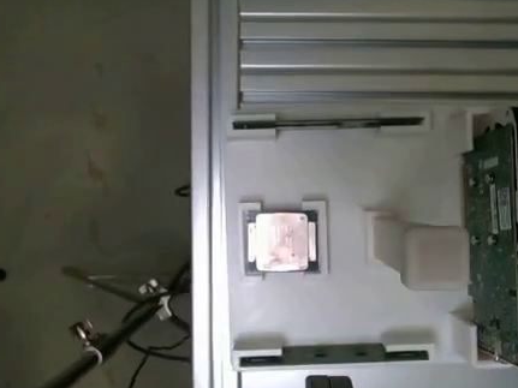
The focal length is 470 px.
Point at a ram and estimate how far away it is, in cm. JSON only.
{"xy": [319, 352], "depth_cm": 34.5}
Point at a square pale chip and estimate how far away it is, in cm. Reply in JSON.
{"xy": [279, 240], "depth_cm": 34.1}
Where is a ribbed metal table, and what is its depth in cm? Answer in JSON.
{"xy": [450, 16], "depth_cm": 36.3}
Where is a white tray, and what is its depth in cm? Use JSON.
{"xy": [391, 177], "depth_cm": 35.4}
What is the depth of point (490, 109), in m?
0.314
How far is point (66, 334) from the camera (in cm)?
122.0
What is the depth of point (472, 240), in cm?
32.9
